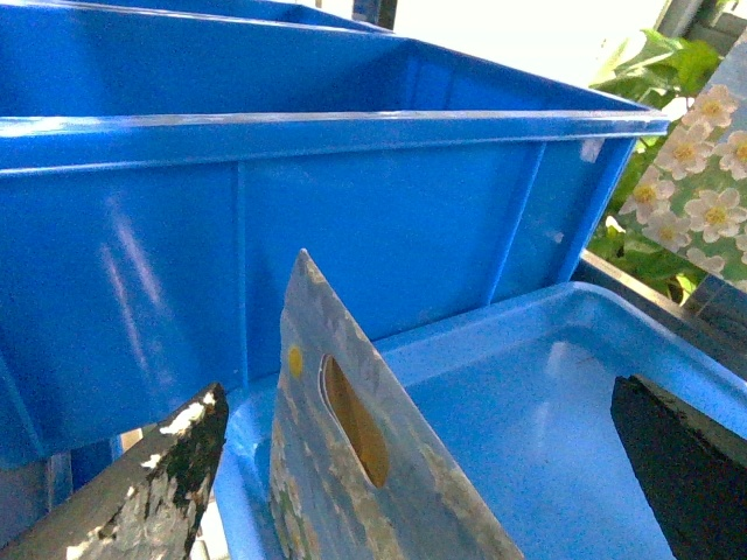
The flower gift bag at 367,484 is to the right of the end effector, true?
no
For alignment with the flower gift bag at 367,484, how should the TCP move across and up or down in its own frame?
left 1.3 cm, down 4.1 cm
